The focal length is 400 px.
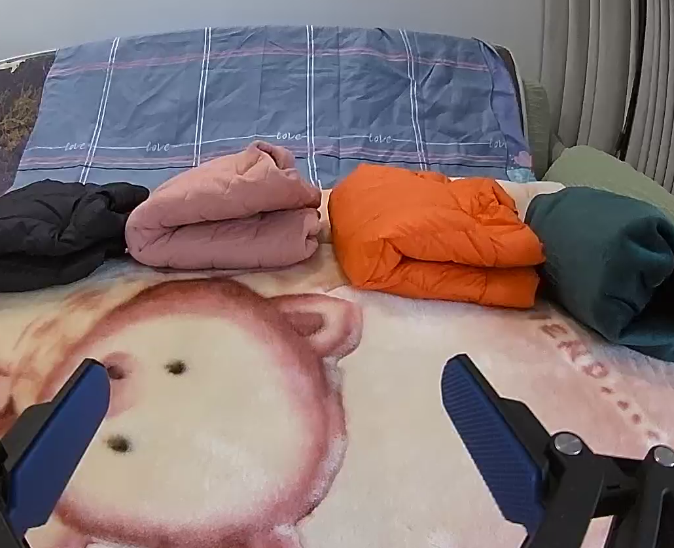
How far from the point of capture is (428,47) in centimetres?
111.2

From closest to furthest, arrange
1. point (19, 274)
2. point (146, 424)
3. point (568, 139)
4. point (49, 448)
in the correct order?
point (49, 448) < point (146, 424) < point (19, 274) < point (568, 139)

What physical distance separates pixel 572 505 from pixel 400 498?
0.203 metres

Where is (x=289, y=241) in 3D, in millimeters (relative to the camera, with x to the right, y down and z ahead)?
(-53, -37, 449)

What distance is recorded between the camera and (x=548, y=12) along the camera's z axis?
121.0cm

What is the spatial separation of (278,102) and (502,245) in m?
0.862

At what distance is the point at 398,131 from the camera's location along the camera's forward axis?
42.83 inches

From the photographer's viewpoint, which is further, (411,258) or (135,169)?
(135,169)

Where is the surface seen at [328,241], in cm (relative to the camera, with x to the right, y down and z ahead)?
(-1.2, -4.4, 54.0)

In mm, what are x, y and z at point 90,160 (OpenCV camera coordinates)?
(-670, -308, 924)

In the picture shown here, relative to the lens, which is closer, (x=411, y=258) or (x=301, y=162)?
(x=411, y=258)

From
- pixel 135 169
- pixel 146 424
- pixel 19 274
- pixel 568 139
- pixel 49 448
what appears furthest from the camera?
pixel 568 139

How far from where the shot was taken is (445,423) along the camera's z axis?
28.4 centimetres

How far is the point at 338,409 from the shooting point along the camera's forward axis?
296 mm

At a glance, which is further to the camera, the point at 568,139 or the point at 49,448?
the point at 568,139

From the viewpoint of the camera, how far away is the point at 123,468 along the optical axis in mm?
228

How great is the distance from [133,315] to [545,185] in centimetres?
83.4

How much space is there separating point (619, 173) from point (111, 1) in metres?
1.687

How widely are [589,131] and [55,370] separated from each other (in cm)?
158.0

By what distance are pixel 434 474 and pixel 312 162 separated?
2.941 feet

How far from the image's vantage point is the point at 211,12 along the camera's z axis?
1082mm

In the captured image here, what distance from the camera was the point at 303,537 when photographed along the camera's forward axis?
20.6 centimetres

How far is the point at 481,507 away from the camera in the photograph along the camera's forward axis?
21.9cm
